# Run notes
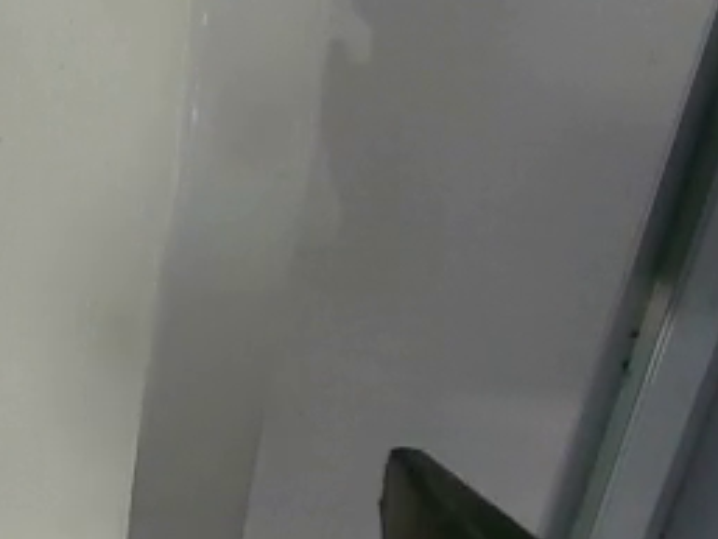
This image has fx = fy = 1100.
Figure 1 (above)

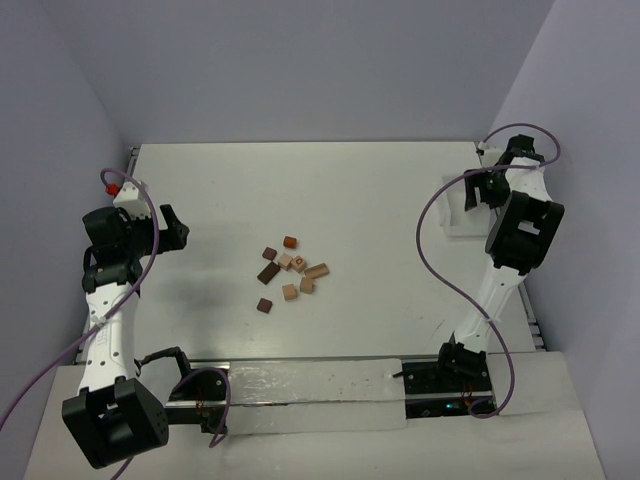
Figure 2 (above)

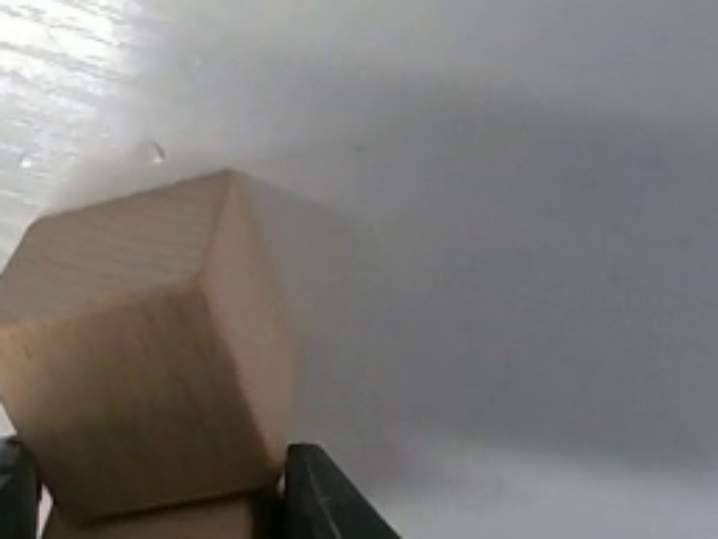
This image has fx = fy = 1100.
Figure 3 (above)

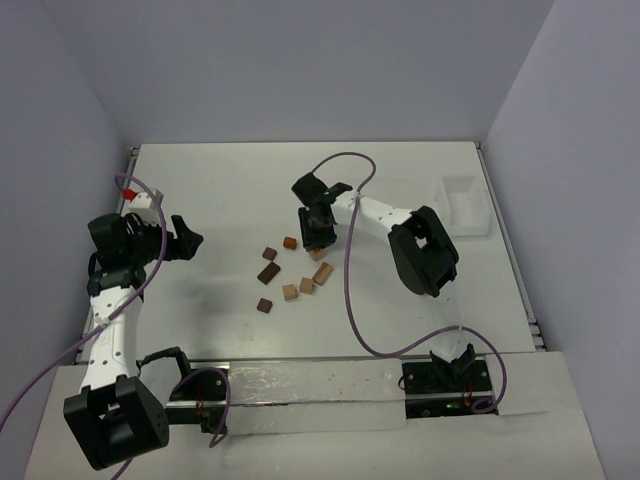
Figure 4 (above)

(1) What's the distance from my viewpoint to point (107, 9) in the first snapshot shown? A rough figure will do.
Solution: 0.15 m
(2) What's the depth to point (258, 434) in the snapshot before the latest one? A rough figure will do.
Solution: 0.13 m
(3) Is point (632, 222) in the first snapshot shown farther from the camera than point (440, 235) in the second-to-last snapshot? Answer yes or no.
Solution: yes
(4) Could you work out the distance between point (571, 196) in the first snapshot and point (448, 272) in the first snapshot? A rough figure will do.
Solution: 0.02 m
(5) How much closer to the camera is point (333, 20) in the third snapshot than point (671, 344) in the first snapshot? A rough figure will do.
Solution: 0.06 m
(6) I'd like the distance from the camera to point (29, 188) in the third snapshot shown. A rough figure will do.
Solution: 0.15 m
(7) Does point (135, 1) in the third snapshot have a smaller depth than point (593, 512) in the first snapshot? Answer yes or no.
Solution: yes
